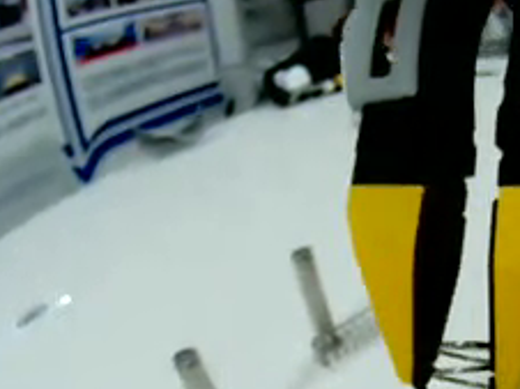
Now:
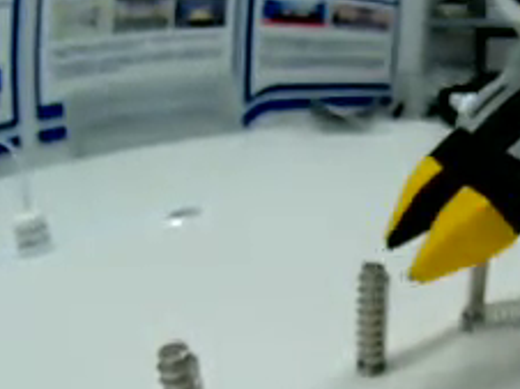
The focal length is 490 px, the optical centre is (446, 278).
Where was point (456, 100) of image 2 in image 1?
[281, 77]
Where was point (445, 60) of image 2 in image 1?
[264, 41]
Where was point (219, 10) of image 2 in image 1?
[32, 68]
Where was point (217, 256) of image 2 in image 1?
[67, 359]
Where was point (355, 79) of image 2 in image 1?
[183, 88]
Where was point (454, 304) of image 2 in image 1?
[307, 333]
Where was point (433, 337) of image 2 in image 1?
out of view
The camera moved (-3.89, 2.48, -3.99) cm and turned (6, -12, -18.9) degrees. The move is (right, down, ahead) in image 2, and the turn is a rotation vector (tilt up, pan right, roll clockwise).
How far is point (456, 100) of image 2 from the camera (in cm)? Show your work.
Same point in image 1: (281, 77)
Lens distortion: too large to triangulate
Depth by eye ≈ 130.1 cm
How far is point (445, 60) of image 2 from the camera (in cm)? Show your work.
Same point in image 1: (264, 41)
Lens distortion: too large to triangulate
Depth by eye ≈ 297.0 cm
